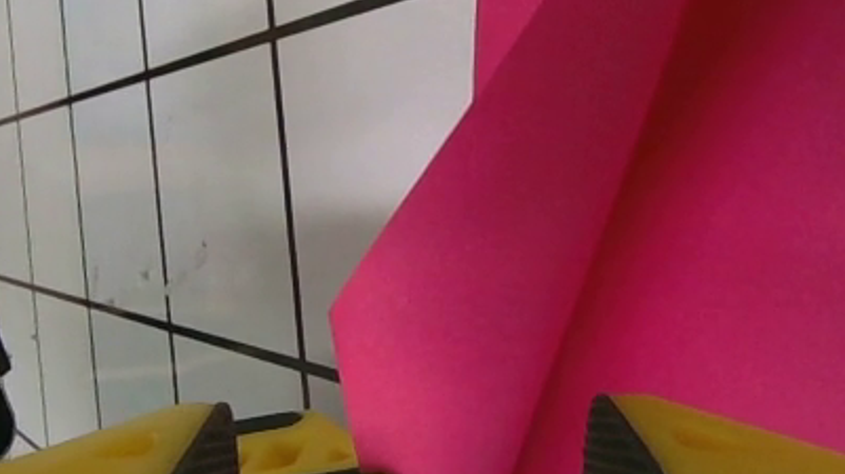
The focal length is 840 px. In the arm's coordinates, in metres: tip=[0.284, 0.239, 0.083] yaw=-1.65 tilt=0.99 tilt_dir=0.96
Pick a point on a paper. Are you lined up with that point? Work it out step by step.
Paper: pixel (677, 201)
Where the gripper would land if it went straight down: (745, 334)
Gap right in the image ≈ -0.012 m
Gap up in the image ≈ 0.021 m
Image right, in the arm's axes = (cos(yaw), sin(yaw)) = (cos(-1.65), sin(-1.65)) = (-0.079, -0.997)
Image up, in the arm's axes = (-sin(yaw), cos(yaw)) = (0.997, -0.079)
Move = gap right * image right + gap up * image up = -0.012 * (-0.079, -0.997) + 0.021 * (0.997, -0.079) = (0.022, 0.010) m
Target = tip + move = (0.284, 0.239) + (0.022, 0.010) = (0.306, 0.249) m
Length of the move = sqrt(0.022^2 + 0.010^2) = 0.024 m
Lined up (within 0.02 m)? 0.024 >= 0.02, so no
